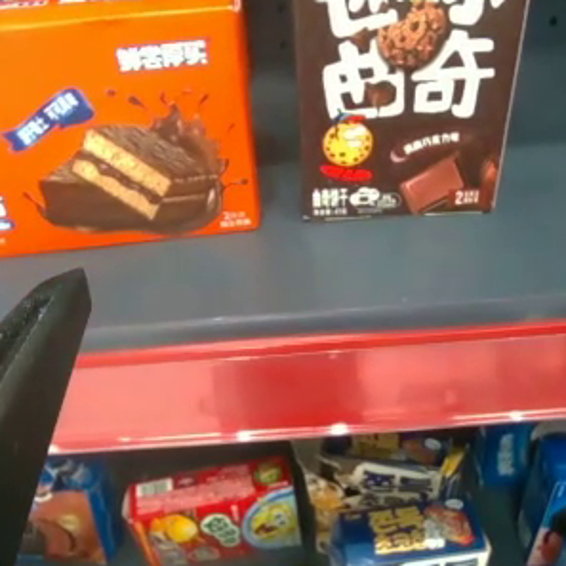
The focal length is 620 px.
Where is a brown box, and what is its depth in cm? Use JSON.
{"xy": [406, 46], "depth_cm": 23.2}
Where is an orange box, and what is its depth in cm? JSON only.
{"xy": [29, 124], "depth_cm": 23.9}
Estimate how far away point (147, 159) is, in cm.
25.1
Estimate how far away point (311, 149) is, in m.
0.257
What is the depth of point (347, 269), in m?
0.253
